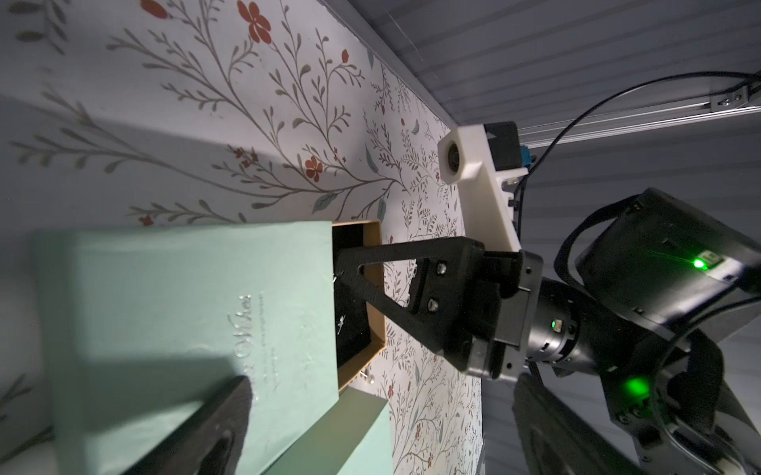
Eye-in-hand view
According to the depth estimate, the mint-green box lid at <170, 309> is 7.8 centimeters from the camera.
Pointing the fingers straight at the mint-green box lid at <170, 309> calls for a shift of 6.1 centimeters to the left and 3.5 centimeters up.
